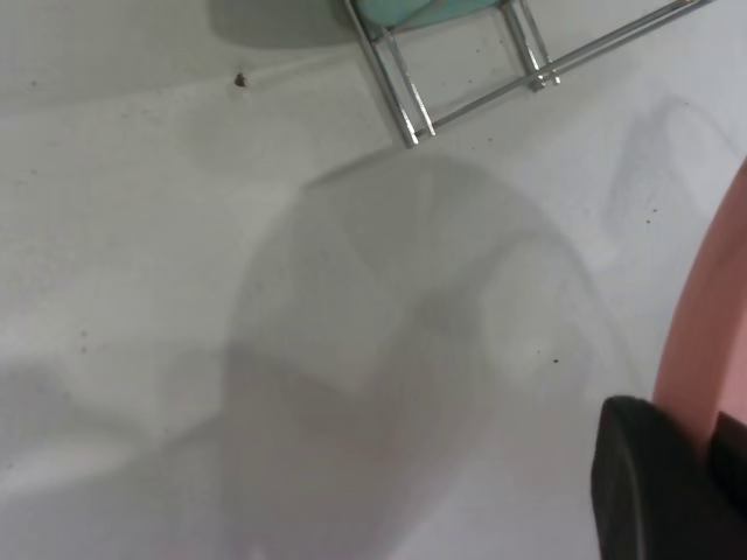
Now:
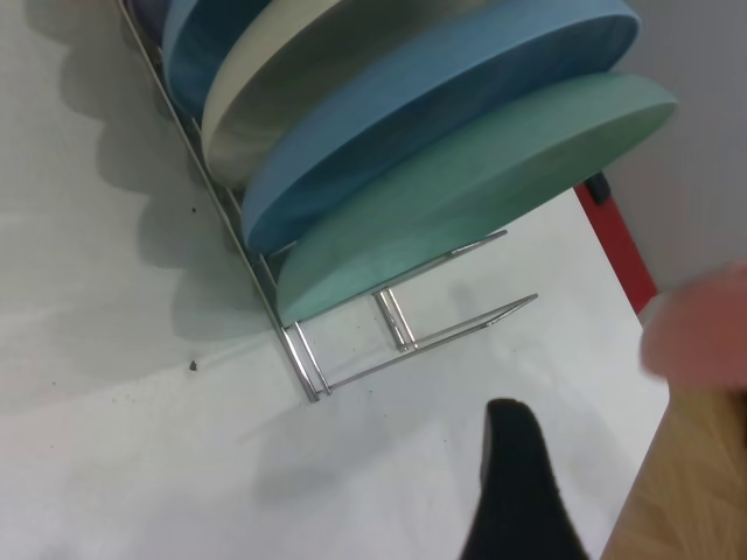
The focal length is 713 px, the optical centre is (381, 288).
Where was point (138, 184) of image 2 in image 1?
out of view
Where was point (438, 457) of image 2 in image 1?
[579, 230]
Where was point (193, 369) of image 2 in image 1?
[239, 84]
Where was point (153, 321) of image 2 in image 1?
[180, 12]
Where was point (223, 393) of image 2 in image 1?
[285, 122]
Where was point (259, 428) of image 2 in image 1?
[336, 173]
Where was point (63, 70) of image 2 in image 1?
out of view
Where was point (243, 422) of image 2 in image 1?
[313, 163]
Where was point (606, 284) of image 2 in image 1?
out of view
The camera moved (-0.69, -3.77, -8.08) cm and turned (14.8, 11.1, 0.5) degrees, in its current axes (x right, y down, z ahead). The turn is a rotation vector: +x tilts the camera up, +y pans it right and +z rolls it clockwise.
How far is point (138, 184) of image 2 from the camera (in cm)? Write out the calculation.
Match in image 1: out of view, so can't triangulate
Estimated depth: about 29.8 cm
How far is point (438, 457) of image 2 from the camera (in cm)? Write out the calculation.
Match in image 1: (579, 230)
Lens distortion: small
Without the rotation = (579, 230) rotated by (-14.8, -11.1, -0.5) degrees = (437, 414)
Shift in y = 414 - 457 = -43 px
Pixels from centre = 414 - 288 = 126 px
Depth = (focal length * move down - pixels from centre * move ahead) / shift = (713 * (-3.77) - 126 * (-8.08)) / (-43) = (-2688.01 - (-1018.08)) / (-43) = -1669.93 / (-43) = 38.8 cm
